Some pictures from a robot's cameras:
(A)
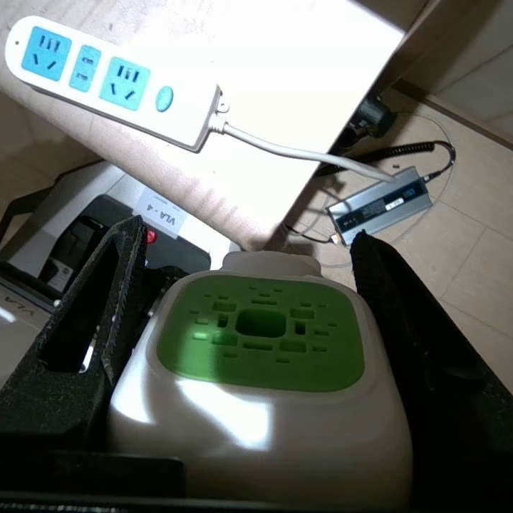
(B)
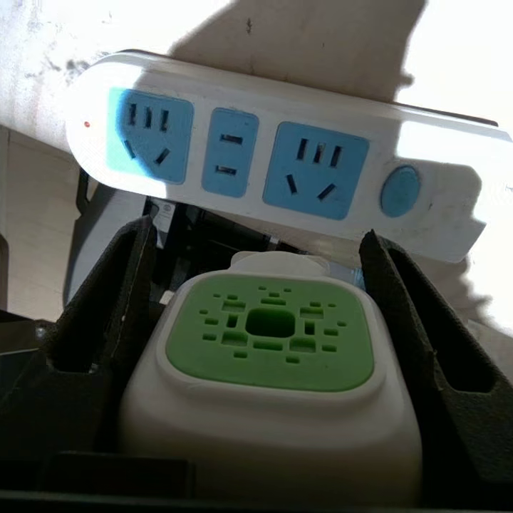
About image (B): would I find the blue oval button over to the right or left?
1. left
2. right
2
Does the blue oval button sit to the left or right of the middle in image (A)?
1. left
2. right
1
